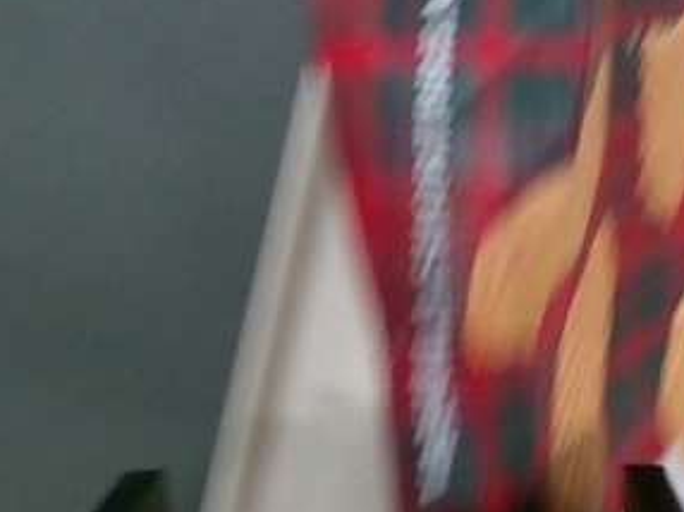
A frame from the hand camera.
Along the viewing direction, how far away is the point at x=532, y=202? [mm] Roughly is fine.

131mm

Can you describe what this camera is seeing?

This is a blurry close-up with a plain dark grey area on the left and a pale, slanted surface with a raised edge beside it. The rest of the view shows colourful patterned material, and small dark shapes poke in at the bottom corners.

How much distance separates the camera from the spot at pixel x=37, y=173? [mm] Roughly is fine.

248mm

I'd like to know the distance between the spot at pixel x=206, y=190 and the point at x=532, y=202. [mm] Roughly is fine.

126mm

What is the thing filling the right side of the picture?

It looks like red and dark plaid material with tan, furry-looking patches on it, though I can't tell exactly what it is.

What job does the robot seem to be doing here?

It isn't clear from this one blurry view, though the gripper may be moving near the patterned item.

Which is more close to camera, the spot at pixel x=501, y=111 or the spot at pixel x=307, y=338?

the spot at pixel x=501, y=111

